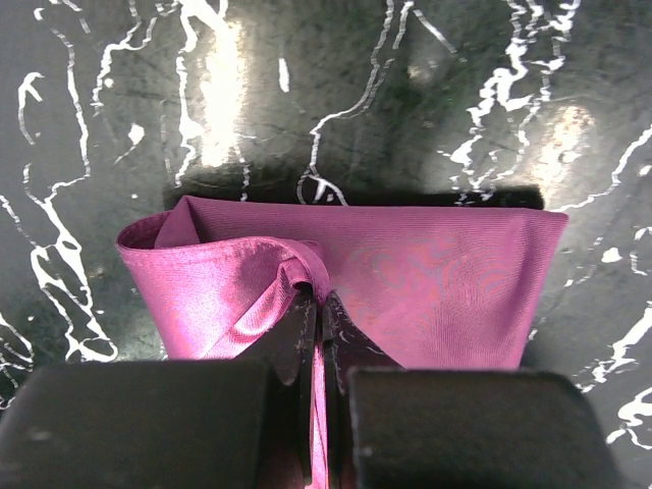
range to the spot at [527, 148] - 13.7 centimeters
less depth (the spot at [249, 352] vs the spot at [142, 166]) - the spot at [249, 352]
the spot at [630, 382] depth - 3.3 centimeters
